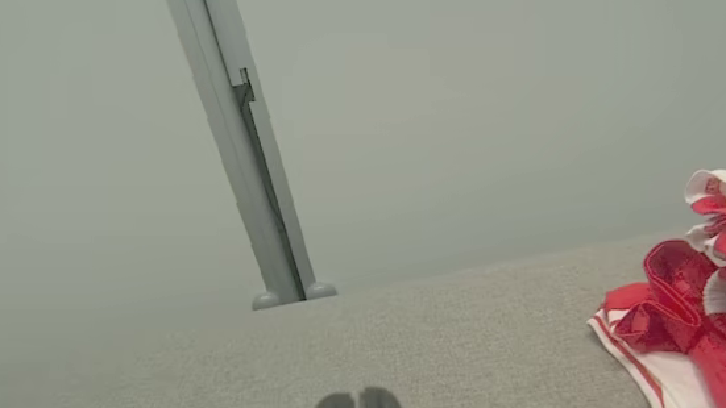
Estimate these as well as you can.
How much distance separates the camera from the point at (363, 227)? Use a full sentence. The range from the camera to the point at (363, 227) is 32.1 inches.
How much distance lies between the point at (336, 346) and the point at (193, 366), point to point? Use a full sentence. The direct distance between the point at (336, 346) and the point at (193, 366) works out to 3.9 inches.
Roughly how far is the point at (356, 32) from the point at (363, 227) in the actual scene? Use a full sentence. The distance from the point at (356, 32) to the point at (363, 227) is 8.6 inches.
